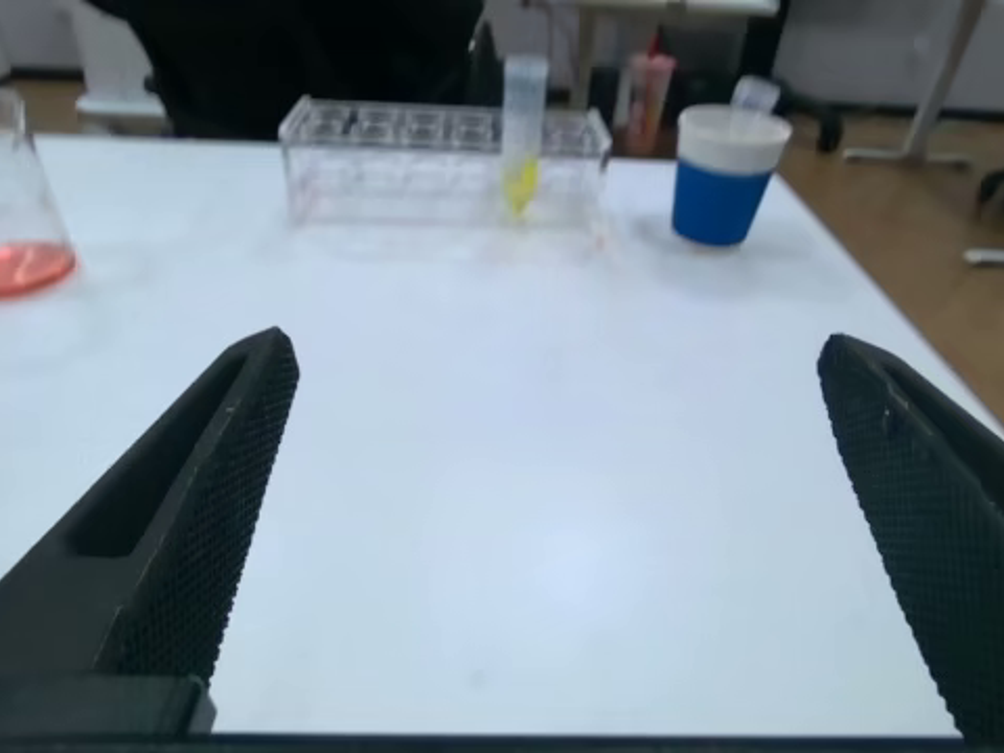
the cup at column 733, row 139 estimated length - 4.0 in
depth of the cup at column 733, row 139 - 18.2 in
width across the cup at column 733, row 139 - 2.5 in
